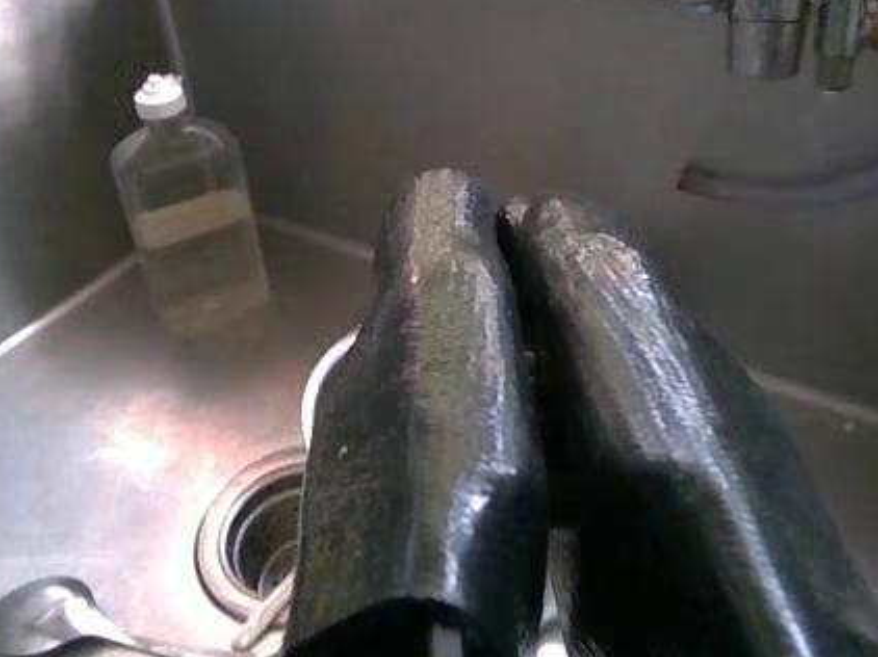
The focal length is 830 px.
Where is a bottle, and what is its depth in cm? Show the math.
Location: (179, 175)
Opposite edges: (154, 74), (220, 337)
Apparent span = sqrt((220 - 154)**2 + (337 - 74)**2) = 271 px
Physical span ~ 17.5 cm
Depth = focal length * physical span / apparent span = 830 * 17.5 / 271 = 53.6 cm
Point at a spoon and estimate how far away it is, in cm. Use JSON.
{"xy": [50, 612], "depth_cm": 39.0}
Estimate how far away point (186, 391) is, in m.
0.514
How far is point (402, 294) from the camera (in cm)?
6.9
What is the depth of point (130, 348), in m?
0.547
